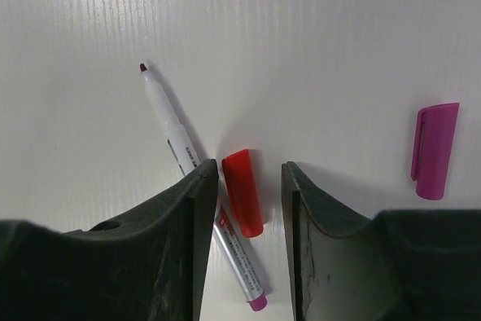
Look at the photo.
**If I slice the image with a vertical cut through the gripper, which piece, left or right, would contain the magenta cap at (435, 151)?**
right

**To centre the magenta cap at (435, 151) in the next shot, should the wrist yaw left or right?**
right

